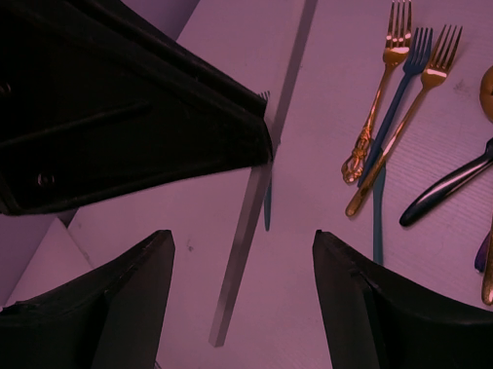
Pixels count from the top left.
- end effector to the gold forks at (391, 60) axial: 29.4 cm.
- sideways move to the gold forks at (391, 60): Right: 16.1 cm.
